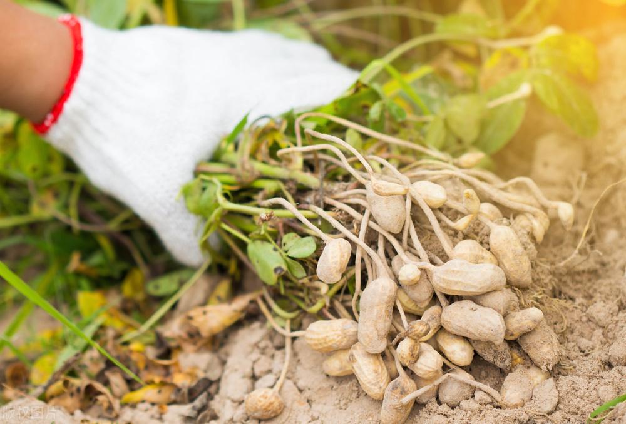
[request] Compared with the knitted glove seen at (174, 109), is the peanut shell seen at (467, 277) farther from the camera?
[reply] no
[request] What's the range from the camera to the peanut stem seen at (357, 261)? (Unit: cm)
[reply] 40 cm
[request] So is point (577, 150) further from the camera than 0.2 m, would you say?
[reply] yes
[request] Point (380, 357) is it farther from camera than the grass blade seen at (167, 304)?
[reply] no
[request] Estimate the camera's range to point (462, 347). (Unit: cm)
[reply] 38 cm
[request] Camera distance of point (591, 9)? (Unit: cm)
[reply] 56 cm
